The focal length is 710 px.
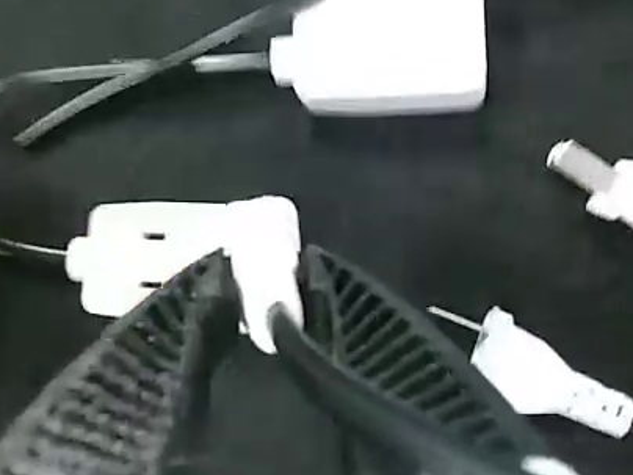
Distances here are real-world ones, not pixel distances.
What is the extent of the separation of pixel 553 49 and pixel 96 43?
5.30 inches

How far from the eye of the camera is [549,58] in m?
0.190

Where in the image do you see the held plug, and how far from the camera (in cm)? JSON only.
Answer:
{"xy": [260, 243], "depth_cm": 13.4}

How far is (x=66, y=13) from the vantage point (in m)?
0.218

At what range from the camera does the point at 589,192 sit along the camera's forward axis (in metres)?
0.185

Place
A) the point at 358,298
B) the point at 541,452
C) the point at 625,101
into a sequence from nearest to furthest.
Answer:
1. the point at 541,452
2. the point at 358,298
3. the point at 625,101

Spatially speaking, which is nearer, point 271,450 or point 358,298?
point 358,298

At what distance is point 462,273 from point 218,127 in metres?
0.079

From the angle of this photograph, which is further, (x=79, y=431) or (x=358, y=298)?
(x=358, y=298)

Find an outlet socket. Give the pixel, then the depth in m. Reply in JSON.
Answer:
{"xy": [140, 259], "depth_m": 0.170}

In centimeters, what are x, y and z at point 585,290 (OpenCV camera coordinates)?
(6.8, 1.3, 18.3)

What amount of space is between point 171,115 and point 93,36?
39 mm

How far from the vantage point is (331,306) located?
117 mm

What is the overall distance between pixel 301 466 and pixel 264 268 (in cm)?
8.0

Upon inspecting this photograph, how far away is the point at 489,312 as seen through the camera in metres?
0.181

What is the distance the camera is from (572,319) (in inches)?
7.19

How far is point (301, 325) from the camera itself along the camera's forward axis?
0.121 meters

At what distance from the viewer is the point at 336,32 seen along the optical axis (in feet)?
0.584

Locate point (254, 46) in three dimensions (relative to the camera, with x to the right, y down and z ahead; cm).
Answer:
(-1.8, -5.5, 20.1)
